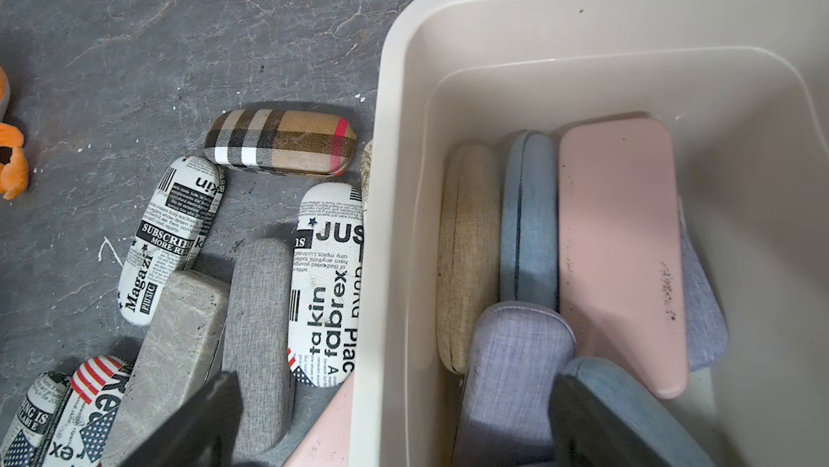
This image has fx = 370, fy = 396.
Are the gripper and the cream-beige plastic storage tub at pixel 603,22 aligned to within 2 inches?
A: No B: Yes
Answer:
A
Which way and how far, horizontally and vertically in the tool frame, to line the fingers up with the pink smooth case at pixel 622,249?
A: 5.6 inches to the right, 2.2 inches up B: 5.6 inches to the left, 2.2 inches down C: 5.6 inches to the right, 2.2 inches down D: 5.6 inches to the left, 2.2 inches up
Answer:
C
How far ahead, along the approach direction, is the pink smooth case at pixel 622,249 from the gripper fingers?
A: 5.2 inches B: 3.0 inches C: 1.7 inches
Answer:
A
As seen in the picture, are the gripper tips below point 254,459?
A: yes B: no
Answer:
B
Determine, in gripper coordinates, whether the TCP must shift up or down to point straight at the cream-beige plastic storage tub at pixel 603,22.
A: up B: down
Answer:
A
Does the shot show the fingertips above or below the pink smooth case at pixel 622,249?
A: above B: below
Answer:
B
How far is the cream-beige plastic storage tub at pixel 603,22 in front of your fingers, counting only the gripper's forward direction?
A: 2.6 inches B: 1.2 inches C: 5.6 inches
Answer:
C
